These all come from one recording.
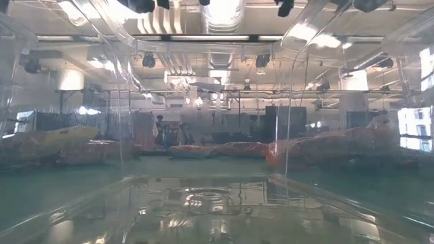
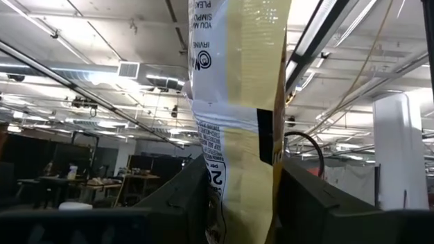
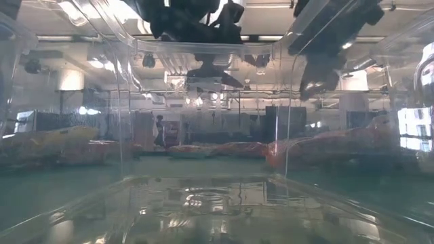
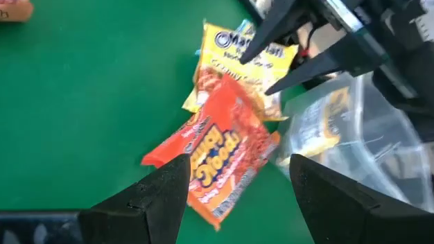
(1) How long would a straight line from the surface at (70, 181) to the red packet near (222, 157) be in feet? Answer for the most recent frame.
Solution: 0.5
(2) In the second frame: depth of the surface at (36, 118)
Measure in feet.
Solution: 17.1
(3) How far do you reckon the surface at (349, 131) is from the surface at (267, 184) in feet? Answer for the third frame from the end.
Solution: 19.4
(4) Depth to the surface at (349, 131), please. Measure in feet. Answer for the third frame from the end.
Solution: 16.9
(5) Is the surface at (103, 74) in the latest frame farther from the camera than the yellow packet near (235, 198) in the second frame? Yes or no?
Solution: Yes
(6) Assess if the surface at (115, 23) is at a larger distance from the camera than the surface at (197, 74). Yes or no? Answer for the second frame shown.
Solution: Yes
